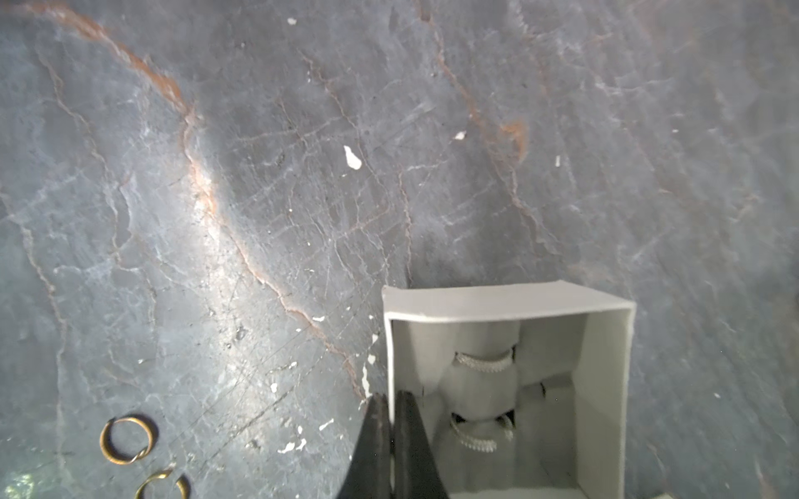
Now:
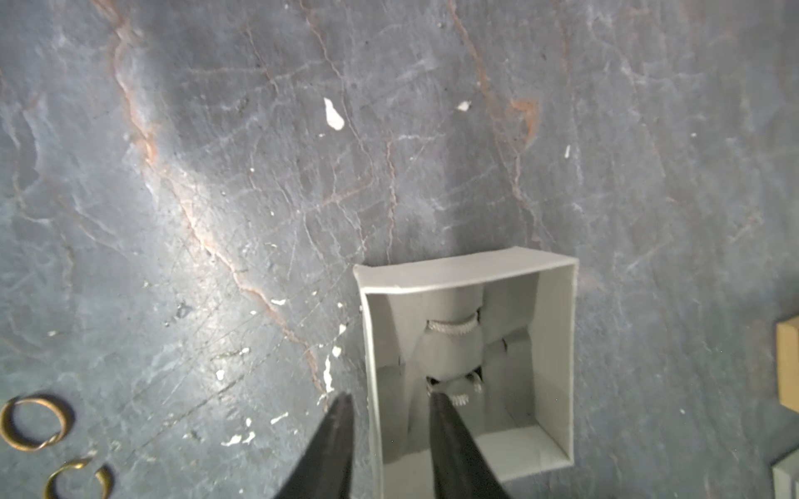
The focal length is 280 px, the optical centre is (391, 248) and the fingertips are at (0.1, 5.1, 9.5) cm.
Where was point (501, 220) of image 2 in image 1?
[506, 227]
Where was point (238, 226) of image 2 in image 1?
[282, 257]
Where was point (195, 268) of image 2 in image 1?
[249, 296]
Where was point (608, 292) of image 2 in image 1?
[617, 282]
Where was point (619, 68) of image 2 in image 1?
[594, 85]
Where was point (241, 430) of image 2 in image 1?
[294, 438]
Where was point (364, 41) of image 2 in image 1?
[372, 97]
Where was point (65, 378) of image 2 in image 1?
[151, 398]
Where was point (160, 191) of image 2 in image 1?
[220, 236]
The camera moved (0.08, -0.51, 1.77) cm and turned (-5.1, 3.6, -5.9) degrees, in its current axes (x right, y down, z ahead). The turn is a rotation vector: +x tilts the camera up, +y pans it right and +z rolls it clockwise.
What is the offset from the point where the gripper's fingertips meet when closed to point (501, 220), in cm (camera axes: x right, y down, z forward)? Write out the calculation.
In image 1: (506, 227)
Lens distortion: small, but non-square pixels can throw off triangulation
Estimated depth ≈ 12.5 cm
Right of the camera = (x - centre x) · depth / focal length = (501 - 391) · 12.5 / 280 = 4.9 cm
Down from the camera = (y - centre y) · depth / focal length = (220 - 248) · 12.5 / 280 = -1.2 cm
From the fingertips = (right, down, depth) - fingertips = (4.9, -1.2, 12.5) - (0.1, 5.1, 9.5) = (4.8, -6.3, 3.0) cm
Between the fingers? no
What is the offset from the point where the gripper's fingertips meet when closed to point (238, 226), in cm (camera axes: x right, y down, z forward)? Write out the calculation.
In image 1: (282, 257)
Lens distortion: small
Without the rotation = (282, 257) rotated by (5.1, -3.6, 5.9) degrees = (262, 219)
Parallax in x = 262 - 238 = 24 px
Pixels from centre = 262 - 391 = -129 px
Depth = (focal length · move right - pixels from centre · move ahead) / parallax = (280 · 0.08 - (-129) · 1.77) / 24 = (22.4 - (-228.33)) / 24 = 250.73 / 24 = 10.4 cm
Right of the camera = (x - centre x) · depth / focal length = (238 - 391) · 10.4 / 280 = -5.7 cm
Down from the camera = (y - centre y) · depth / focal length = (226 - 248) · 10.4 / 280 = -0.8 cm
From the fingertips = (right, down, depth) - fingertips = (-5.7, -0.8, 10.4) - (0.1, 5.1, 9.5) = (-5.8, -5.9, 0.9) cm
Between the fingers? no
